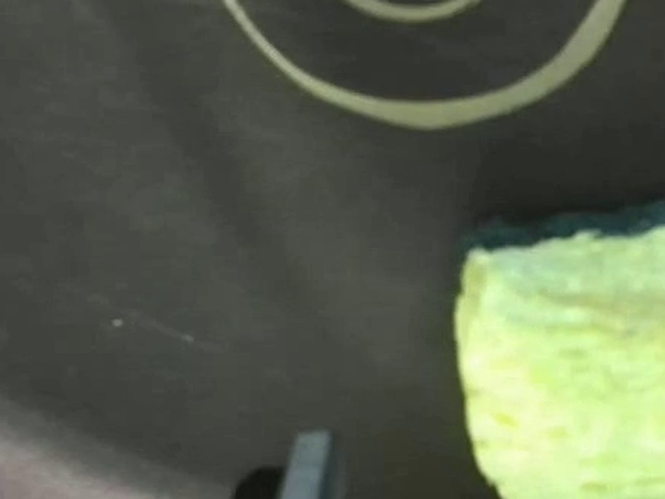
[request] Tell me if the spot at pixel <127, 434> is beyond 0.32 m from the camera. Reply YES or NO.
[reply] NO
